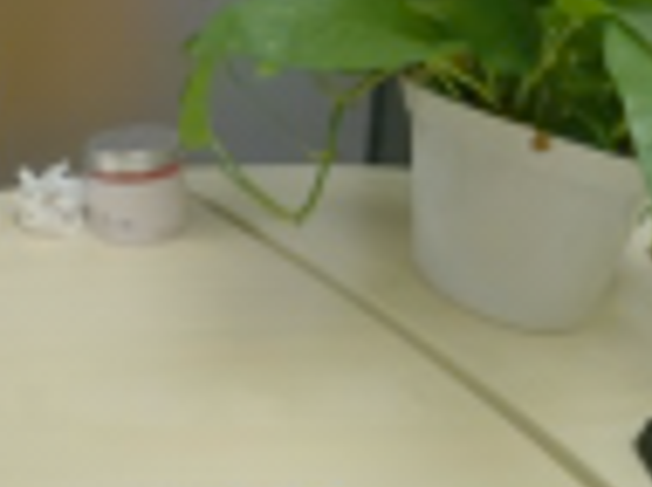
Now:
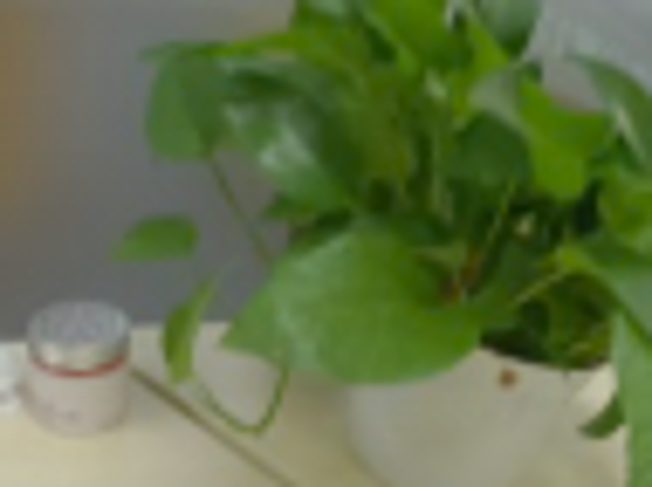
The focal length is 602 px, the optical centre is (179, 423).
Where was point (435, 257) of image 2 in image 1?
[431, 11]
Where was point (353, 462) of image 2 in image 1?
[416, 279]
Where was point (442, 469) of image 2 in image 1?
[502, 275]
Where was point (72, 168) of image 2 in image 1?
[145, 26]
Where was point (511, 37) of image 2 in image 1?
out of view
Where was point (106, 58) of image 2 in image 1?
out of view
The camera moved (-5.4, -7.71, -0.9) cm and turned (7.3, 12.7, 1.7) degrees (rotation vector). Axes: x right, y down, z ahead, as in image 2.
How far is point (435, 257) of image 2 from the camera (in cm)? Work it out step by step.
Match in image 1: (431, 11)
Lens distortion: too large to triangulate
Depth by eye: about 23.4 cm
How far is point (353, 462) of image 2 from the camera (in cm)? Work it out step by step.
Match in image 1: (416, 279)
Lens distortion: too large to triangulate
Depth by eye: about 41.2 cm
